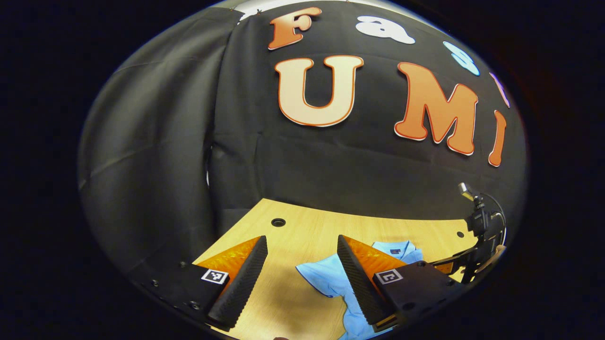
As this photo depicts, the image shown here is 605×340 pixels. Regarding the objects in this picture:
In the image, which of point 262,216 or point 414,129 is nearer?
point 414,129

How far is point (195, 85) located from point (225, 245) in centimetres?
67.9

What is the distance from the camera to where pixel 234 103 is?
1.704ft

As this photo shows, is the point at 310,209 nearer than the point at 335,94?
No

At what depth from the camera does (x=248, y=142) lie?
1.947 ft

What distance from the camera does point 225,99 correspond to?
0.503 metres

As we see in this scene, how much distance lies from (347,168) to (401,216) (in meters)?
0.366

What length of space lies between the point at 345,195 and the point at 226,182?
1.679 feet

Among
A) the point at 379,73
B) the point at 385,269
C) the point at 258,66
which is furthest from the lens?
the point at 258,66

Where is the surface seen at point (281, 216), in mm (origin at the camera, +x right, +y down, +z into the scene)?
(-85, 206, 607)

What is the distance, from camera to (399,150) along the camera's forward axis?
43.5 centimetres

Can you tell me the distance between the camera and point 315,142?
538 millimetres

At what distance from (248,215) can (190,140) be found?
416mm

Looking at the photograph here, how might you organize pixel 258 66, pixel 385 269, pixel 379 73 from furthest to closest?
pixel 258 66
pixel 379 73
pixel 385 269

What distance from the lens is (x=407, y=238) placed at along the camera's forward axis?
1.427ft

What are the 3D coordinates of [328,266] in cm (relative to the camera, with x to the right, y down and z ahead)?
(7.6, 30.2, 35.3)

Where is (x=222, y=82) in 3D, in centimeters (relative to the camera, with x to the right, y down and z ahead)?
(-34.3, -44.7, 47.5)

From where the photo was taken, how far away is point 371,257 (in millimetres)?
95

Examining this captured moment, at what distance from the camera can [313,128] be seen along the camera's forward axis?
1.698 feet

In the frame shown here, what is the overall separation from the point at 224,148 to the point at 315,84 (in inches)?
17.99

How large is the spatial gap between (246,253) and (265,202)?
61.6 cm

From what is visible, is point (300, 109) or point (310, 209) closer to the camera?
point (300, 109)

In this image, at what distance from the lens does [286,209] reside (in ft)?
2.158
